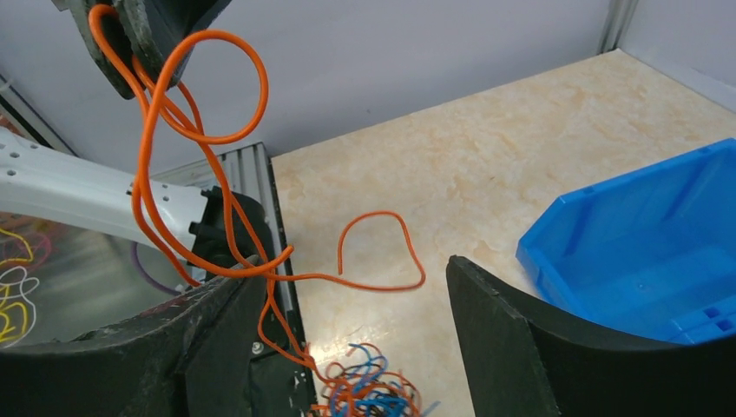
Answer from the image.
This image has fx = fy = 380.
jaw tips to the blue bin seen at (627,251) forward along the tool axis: 16.7 cm.
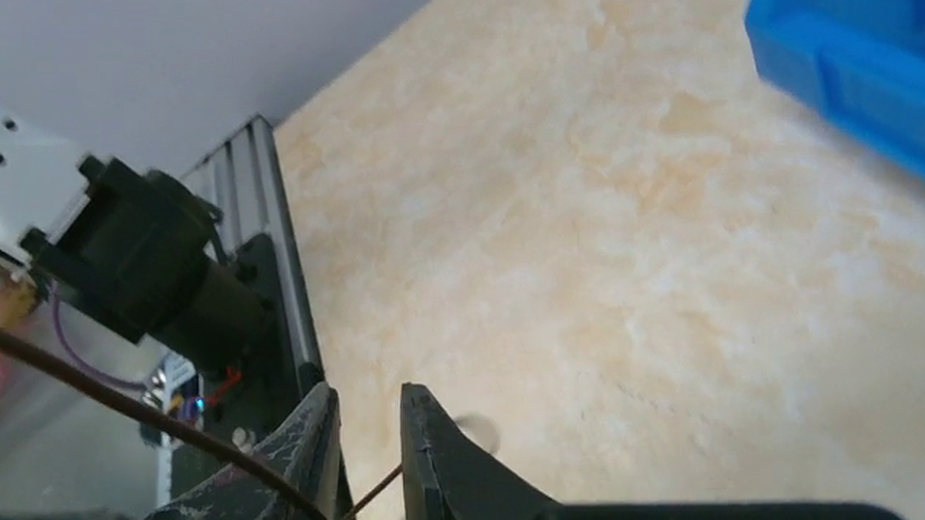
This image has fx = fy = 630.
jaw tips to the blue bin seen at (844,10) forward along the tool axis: 16.8 cm.
